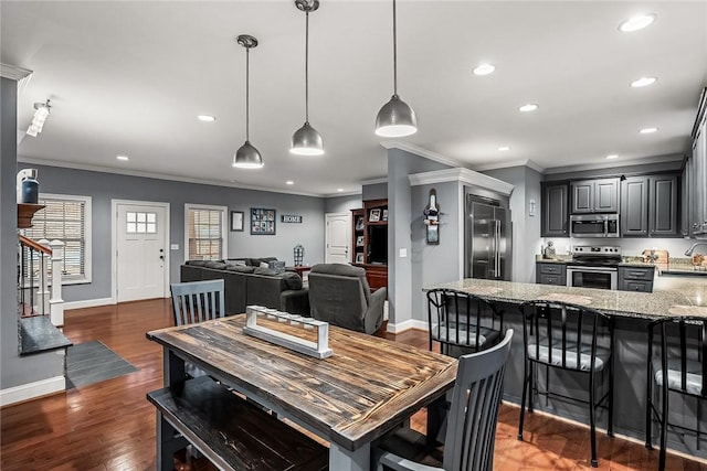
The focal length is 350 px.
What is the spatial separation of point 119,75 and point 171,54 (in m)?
0.68

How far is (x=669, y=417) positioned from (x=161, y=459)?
298 cm

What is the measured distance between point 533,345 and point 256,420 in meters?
1.79

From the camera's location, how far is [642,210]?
5461 mm

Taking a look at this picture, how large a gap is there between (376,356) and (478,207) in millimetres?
3804

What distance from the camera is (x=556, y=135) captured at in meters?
4.41

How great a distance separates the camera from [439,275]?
16.3ft

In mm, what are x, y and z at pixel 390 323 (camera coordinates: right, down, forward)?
(513, 1224, 4859)

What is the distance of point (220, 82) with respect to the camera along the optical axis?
2949mm

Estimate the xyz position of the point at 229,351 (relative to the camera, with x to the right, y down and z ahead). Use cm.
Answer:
(-61, 57, 171)

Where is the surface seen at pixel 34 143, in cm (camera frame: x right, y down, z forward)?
(-449, -129, 494)

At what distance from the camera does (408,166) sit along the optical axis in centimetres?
512

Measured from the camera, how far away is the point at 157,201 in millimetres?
7250

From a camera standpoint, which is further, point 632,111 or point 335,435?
point 632,111

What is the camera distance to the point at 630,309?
2080 mm

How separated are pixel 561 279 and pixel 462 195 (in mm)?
2575

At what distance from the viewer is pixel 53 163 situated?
6.01m

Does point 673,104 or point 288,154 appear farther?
point 288,154

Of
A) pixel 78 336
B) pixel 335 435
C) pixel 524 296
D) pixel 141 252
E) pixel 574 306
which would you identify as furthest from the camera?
pixel 141 252

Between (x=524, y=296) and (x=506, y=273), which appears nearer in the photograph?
(x=524, y=296)

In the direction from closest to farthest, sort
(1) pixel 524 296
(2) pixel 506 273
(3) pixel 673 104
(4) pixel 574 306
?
(4) pixel 574 306 < (1) pixel 524 296 < (3) pixel 673 104 < (2) pixel 506 273

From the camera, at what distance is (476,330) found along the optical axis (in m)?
2.54

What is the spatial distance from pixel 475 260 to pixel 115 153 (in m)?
5.76
